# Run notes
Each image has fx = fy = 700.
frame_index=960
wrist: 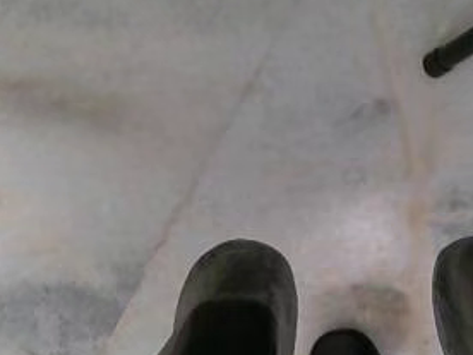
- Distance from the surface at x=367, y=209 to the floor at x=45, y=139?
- It comes to 32.6 cm.
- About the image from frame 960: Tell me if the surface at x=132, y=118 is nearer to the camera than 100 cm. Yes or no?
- yes
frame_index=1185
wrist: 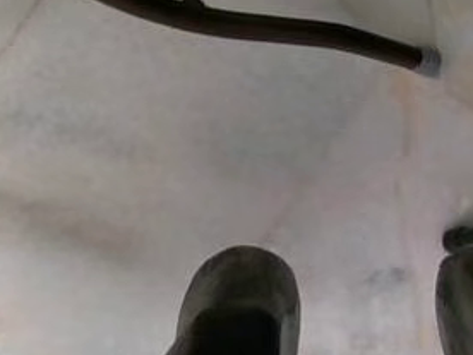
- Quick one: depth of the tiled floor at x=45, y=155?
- About 71.1 cm from the camera.
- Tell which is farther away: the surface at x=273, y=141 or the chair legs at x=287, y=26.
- The surface at x=273, y=141 is further away.
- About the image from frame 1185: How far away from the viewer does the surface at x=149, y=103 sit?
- The camera is 69.8 cm from the surface at x=149, y=103.
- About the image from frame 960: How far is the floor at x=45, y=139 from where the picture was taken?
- 72.1 cm from the camera.
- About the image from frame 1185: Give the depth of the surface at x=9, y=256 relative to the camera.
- It's about 70.5 cm away.
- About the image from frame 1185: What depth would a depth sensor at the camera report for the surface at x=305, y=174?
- Depth: 66.4 cm.
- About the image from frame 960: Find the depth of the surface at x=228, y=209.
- That's 67.5 cm.
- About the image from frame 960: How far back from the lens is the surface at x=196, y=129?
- The camera is 68.9 cm from the surface at x=196, y=129.
